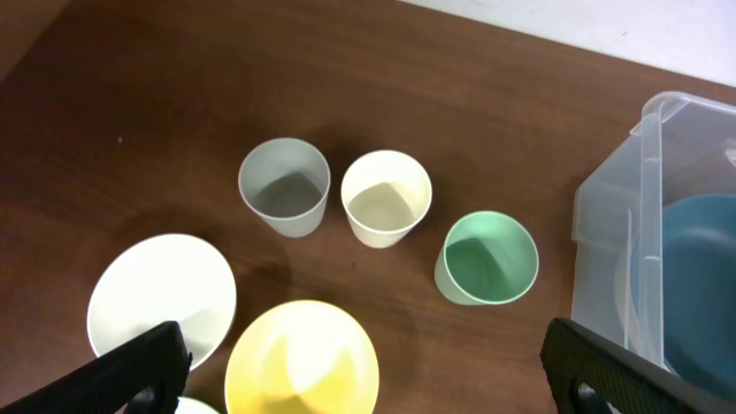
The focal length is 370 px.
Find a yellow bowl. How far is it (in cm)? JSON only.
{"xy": [303, 363], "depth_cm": 33.5}
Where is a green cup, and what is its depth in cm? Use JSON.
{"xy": [487, 266], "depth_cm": 37.3}
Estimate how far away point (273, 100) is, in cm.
44.8
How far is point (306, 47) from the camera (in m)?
0.482
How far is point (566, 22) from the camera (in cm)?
48.5
